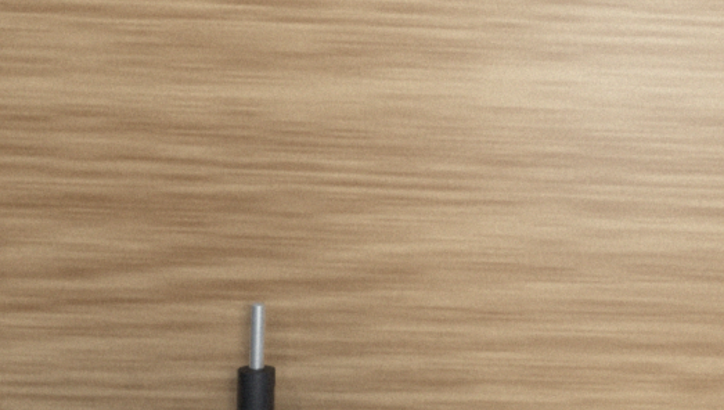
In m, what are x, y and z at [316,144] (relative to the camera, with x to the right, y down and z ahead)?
(-0.012, -0.016, 0.229)

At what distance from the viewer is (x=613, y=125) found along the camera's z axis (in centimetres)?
22.3

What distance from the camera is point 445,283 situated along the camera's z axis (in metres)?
0.228

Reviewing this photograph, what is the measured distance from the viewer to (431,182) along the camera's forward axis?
0.227 metres

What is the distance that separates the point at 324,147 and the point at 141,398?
0.085 m

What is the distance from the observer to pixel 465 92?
0.739ft

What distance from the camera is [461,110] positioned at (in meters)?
0.226

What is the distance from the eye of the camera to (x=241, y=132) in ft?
0.757

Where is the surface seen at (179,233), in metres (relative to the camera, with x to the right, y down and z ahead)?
(-0.049, 0.008, 0.233)

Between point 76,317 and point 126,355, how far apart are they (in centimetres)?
1.7

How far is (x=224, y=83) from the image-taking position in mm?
230

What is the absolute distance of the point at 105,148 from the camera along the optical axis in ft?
0.767

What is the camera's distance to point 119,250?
0.235 m

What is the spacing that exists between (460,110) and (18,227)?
0.124 metres

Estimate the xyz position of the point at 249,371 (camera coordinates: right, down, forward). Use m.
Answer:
(-0.029, 0.044, 0.226)
